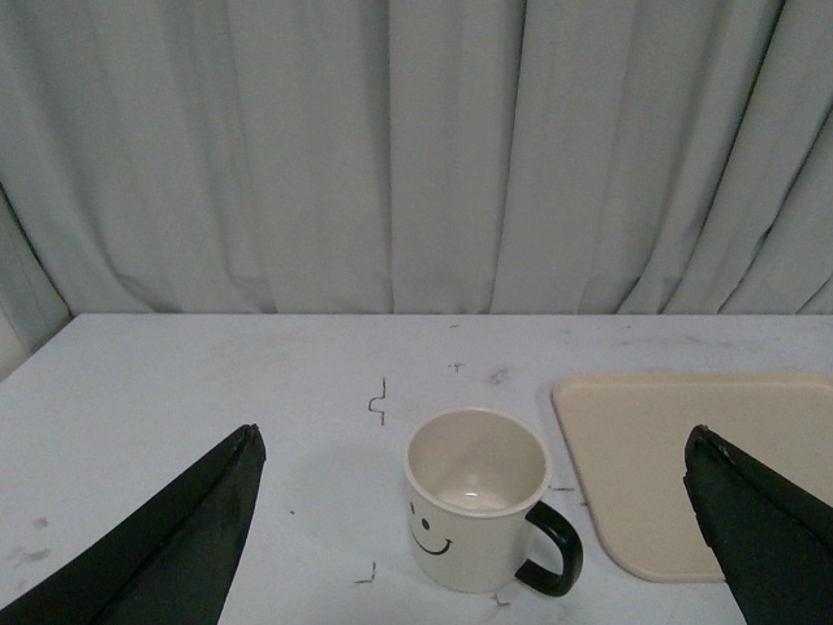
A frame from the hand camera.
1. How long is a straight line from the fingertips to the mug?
0.313 m.
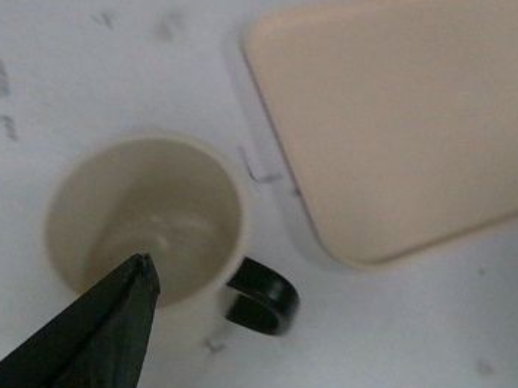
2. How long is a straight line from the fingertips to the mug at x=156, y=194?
0.246 m.
